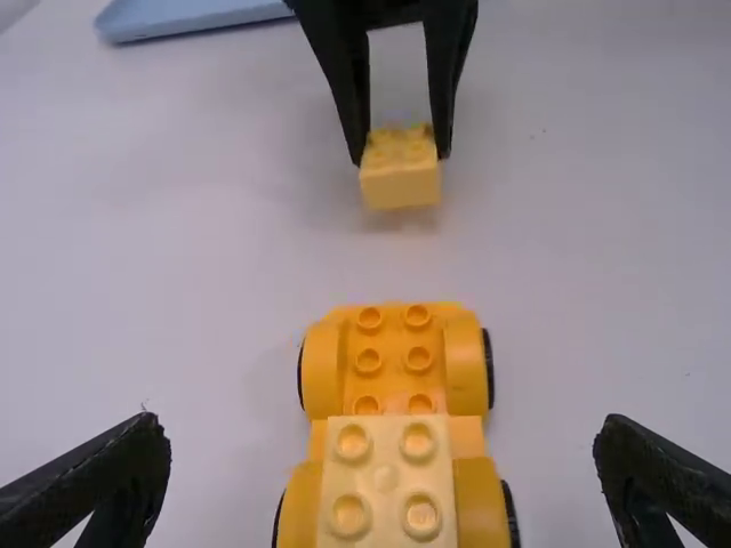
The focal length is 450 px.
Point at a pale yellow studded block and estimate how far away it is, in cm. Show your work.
Location: (386, 473)
Endpoints: (322, 481), (452, 481)
Span in pixels = 452 - 322 = 130 px
Real span ≈ 3.1 cm
Depth = focal length * real span / span in pixels = 450 * 3.1 / 130 = 10.7 cm
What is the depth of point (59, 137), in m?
0.308
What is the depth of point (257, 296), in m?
0.195
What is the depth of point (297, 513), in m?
0.109
